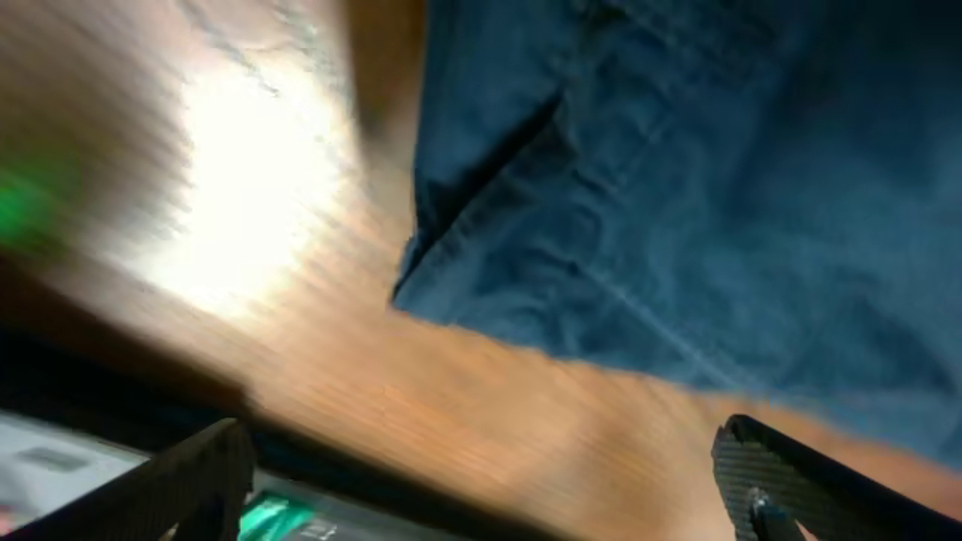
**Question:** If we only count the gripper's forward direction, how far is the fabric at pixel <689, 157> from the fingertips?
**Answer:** 65 mm

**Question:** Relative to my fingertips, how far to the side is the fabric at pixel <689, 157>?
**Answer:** right 58 mm

